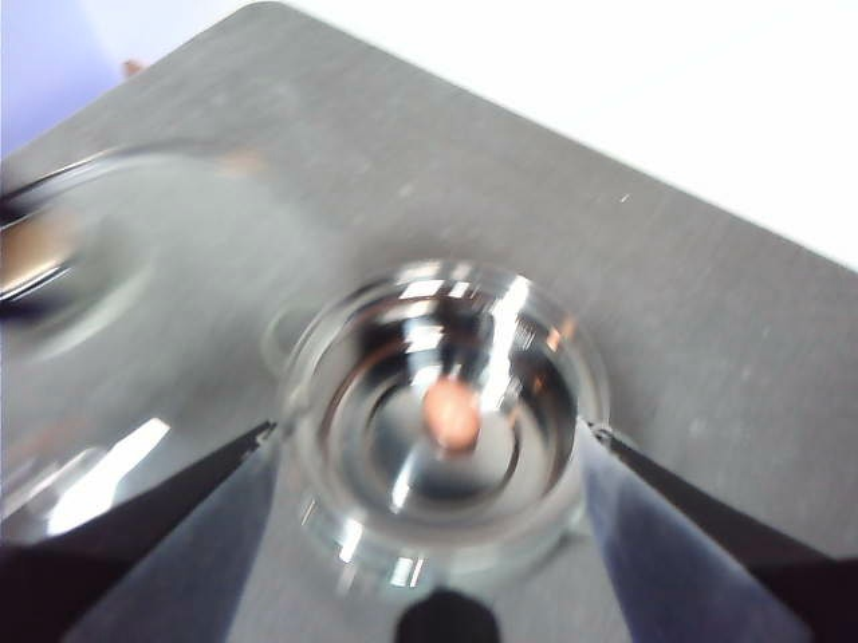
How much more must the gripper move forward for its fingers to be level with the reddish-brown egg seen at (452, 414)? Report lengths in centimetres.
For the fingertips to be even with the reddish-brown egg seen at (452, 414), the arm must advance 32.5cm.
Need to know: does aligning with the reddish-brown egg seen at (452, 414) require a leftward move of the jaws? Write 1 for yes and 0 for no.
0
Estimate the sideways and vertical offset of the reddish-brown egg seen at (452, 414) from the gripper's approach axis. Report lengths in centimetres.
To line the gripper up with the reddish-brown egg seen at (452, 414) in its own frame, it should move 1.2cm right and 18.4cm down.
